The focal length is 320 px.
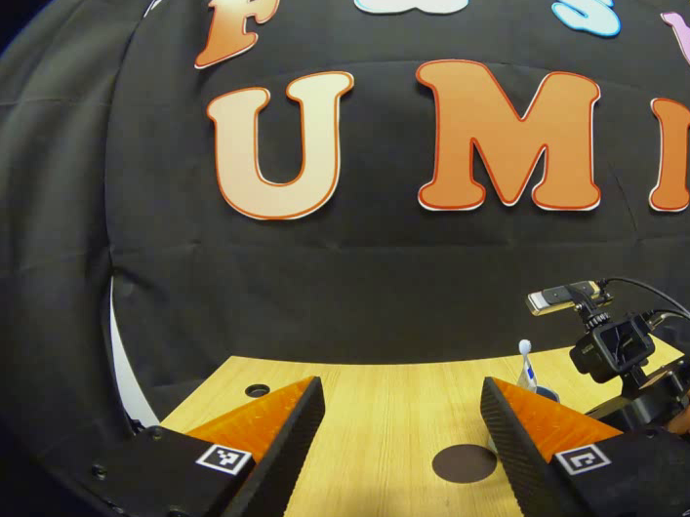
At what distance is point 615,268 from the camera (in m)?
0.494

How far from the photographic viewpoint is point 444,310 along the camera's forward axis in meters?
0.595

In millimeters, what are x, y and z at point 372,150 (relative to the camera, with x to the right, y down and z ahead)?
(42, -213, 512)

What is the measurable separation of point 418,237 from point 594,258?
38.9 centimetres

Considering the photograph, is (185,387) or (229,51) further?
(185,387)

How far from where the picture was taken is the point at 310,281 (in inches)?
24.37

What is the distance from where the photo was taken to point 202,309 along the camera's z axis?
675 millimetres

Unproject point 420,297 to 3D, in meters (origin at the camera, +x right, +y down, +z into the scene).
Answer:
(0.145, 0.087, 0.592)

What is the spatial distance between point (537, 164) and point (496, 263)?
0.758 feet

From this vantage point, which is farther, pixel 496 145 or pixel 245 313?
pixel 245 313

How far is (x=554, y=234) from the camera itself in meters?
0.500

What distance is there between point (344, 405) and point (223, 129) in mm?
656

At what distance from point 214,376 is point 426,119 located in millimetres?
784

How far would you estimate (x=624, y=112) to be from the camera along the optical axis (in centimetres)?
37.4

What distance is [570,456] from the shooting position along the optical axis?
55 mm

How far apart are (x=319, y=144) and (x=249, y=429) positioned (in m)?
0.518

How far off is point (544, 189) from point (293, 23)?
2.025 ft

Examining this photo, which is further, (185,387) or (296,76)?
(185,387)

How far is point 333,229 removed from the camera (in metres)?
0.574

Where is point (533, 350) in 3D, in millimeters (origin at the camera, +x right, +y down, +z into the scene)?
(430, 255, 605)

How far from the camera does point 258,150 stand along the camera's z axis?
1.801 feet
